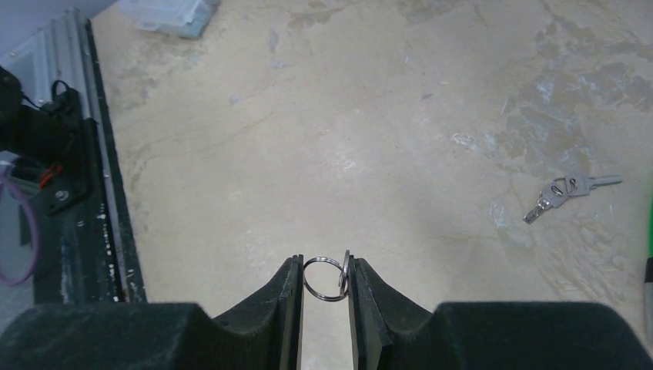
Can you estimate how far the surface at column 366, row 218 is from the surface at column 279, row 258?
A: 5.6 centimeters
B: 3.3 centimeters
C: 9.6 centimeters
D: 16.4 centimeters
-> C
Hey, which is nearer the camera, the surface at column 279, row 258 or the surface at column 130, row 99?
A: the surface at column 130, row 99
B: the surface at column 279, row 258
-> B
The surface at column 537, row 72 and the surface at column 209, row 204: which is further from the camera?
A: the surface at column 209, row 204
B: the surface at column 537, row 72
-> A
